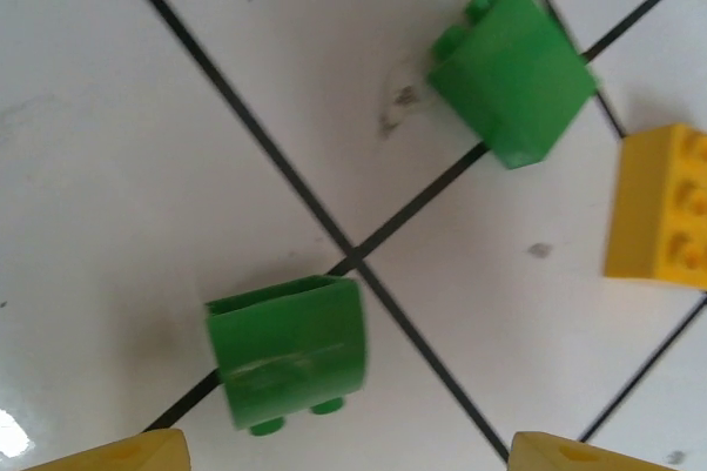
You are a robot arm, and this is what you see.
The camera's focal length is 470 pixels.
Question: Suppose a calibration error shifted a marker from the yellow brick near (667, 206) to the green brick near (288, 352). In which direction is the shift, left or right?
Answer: Left

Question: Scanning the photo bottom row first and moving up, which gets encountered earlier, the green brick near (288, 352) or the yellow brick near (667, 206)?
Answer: The green brick

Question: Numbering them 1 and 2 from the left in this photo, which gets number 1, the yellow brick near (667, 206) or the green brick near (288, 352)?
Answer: The green brick

